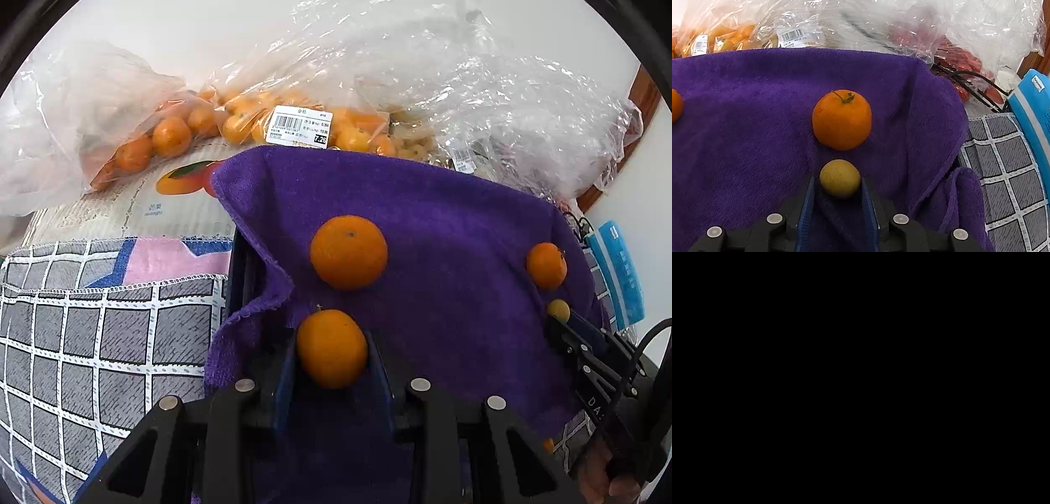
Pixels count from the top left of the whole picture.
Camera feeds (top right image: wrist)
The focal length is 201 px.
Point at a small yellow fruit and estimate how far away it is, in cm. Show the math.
Pixel: (840, 178)
Opposite edges: (825, 164), (854, 193)
Size in pixels = √((854 - 825)² + (193 - 164)²) = 41 px
Actual size ≈ 2.4 cm
Distance = focal length · actual size / size in pixels = 201 · 2.4 / 41 = 11.8 cm
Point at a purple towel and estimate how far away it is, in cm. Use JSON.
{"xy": [756, 111], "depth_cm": 17.4}
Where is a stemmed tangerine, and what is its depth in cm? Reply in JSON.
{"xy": [841, 120], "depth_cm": 12.8}
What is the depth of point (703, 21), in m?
0.230
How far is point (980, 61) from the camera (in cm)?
20.8
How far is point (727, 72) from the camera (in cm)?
19.4
